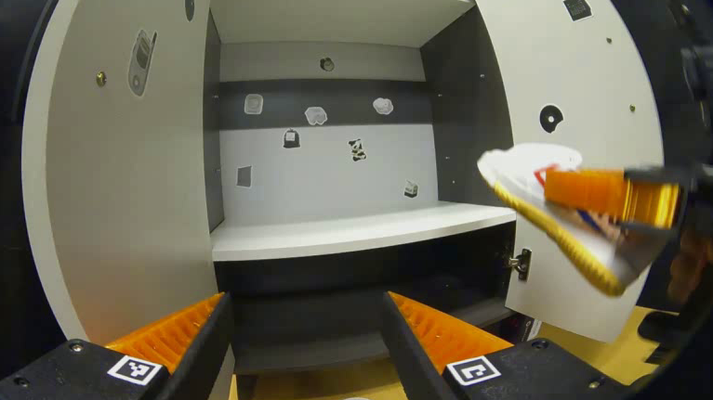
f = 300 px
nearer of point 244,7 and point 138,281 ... point 138,281
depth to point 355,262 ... 0.633 m
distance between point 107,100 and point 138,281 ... 0.107 m
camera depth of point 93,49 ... 0.071 m
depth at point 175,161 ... 0.200 m
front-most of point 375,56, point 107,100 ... point 107,100
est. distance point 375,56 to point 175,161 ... 0.570 m
